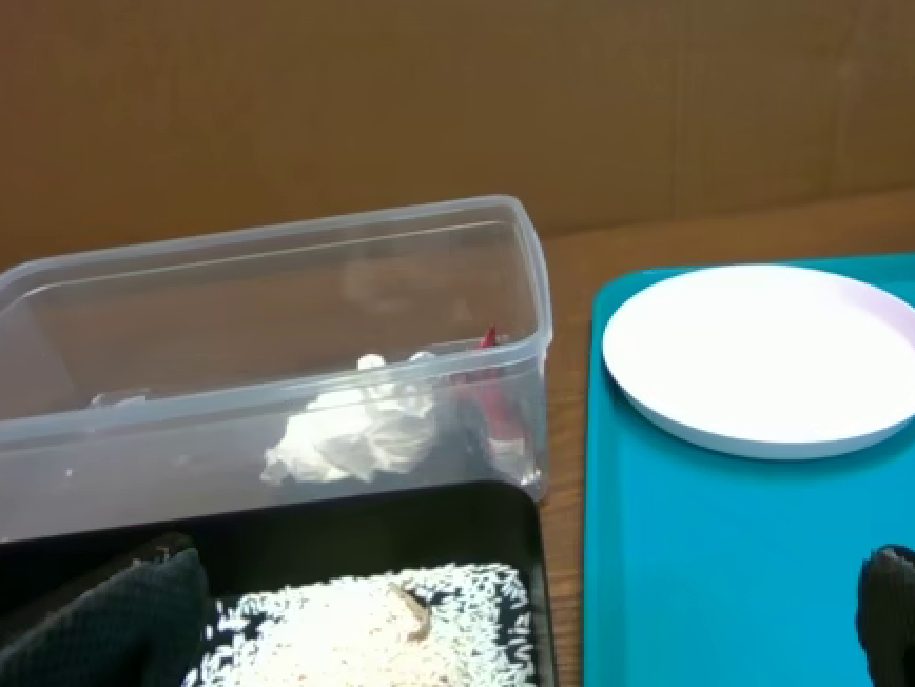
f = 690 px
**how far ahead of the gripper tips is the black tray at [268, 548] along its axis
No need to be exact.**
15 cm

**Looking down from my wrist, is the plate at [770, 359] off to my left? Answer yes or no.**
no

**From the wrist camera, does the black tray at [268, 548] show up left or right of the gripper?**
left

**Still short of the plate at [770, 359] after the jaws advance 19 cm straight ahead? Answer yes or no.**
yes

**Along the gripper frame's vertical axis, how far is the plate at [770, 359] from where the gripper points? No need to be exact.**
down 12 cm

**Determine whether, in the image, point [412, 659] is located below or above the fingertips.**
below

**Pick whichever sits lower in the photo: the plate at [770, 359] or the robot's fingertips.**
the robot's fingertips

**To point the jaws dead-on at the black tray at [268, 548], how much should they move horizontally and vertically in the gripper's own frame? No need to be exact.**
left 11 cm, down 14 cm

